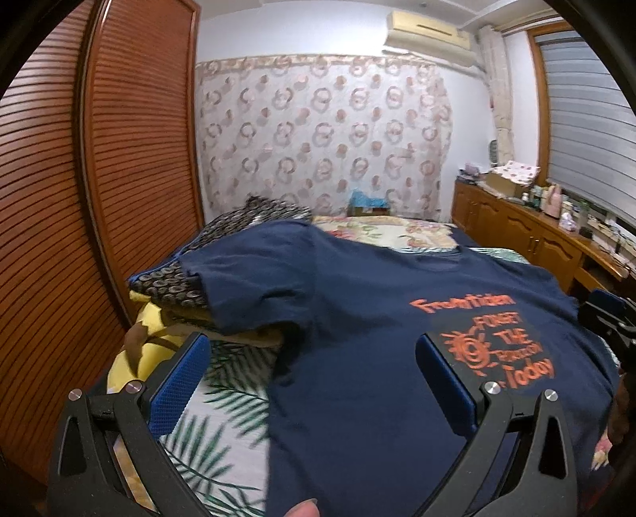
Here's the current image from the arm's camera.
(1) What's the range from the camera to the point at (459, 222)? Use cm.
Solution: 199.0 centimeters.
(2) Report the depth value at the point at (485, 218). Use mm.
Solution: 1599 millimeters.
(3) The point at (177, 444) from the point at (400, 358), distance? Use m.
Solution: 0.248 meters.
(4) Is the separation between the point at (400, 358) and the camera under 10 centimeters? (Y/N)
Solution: N.
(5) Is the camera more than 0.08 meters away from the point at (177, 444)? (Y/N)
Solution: Y.
